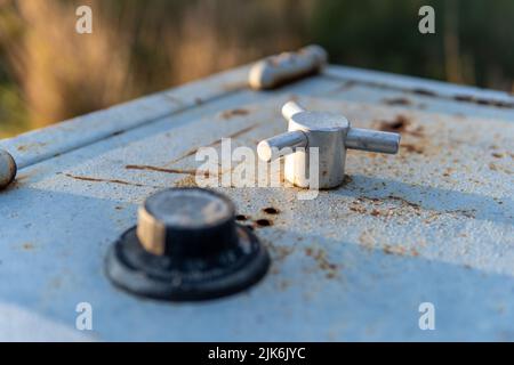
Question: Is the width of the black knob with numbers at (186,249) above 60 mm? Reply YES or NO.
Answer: YES

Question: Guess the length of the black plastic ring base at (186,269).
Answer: 79 mm

